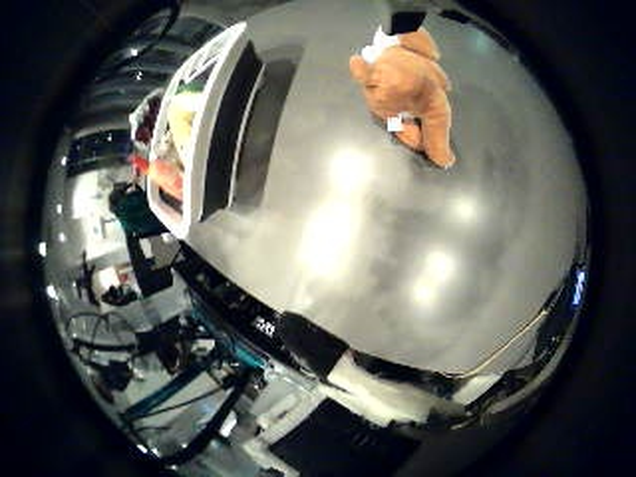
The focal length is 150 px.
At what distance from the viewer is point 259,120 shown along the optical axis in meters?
0.224

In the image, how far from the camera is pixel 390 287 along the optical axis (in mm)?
199

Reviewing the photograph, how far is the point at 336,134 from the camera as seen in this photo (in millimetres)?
185

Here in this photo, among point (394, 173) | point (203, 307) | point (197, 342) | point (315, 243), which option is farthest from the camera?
point (197, 342)

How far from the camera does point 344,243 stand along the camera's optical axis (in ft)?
0.702

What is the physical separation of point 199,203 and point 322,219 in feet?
0.594

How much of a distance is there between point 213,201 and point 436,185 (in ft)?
1.064

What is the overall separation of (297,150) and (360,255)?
18.7cm

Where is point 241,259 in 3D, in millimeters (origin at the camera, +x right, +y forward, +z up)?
(-167, 311, -54)

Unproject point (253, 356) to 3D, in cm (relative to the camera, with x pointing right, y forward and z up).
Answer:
(-16.8, 31.0, -32.8)

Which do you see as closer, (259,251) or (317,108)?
(317,108)

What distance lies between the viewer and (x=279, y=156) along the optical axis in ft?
0.740

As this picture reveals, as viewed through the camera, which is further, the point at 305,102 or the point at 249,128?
the point at 249,128

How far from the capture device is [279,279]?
0.913 feet

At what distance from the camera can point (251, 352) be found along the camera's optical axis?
30.4 cm

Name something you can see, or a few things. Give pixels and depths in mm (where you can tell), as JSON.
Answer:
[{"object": "plush toy", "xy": [408, 86]}, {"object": "container", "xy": [203, 120], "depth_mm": 120}]

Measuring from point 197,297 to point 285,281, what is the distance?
0.329m

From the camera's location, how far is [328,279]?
0.236 m
